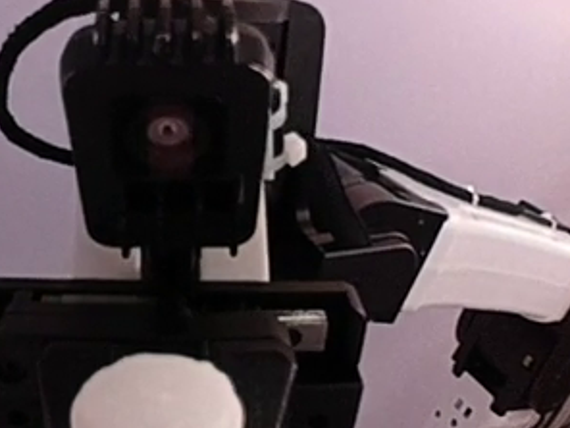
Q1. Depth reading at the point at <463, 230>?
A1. 312 millimeters

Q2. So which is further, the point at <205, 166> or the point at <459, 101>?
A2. the point at <459, 101>

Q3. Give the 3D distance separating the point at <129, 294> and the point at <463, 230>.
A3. 198 millimeters

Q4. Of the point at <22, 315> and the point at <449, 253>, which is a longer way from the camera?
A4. the point at <449, 253>

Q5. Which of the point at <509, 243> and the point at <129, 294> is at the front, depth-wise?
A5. the point at <129, 294>

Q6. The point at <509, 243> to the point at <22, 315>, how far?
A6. 272 millimeters

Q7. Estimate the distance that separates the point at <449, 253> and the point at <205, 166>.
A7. 215 millimeters

